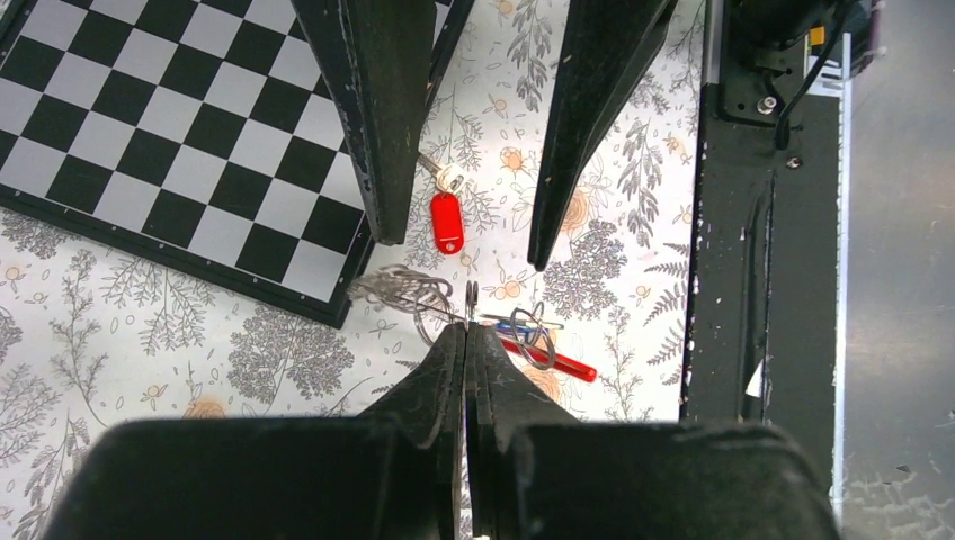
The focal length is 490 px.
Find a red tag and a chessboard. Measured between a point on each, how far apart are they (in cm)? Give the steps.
Red tag: pixel (446, 207), depth ≈ 37.3 cm
Chessboard: pixel (173, 151), depth ≈ 34.8 cm
Gap in the image plane ≈ 20.0 cm
Depth gap = 37.3 − 34.8 = 2.5 cm
Total distance = √(gap in the image plane² + depth gap²) = √(20.0² + 2.5²) = 20.2 cm
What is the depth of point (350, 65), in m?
0.104
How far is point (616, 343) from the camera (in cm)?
37.3
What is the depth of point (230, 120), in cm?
35.4
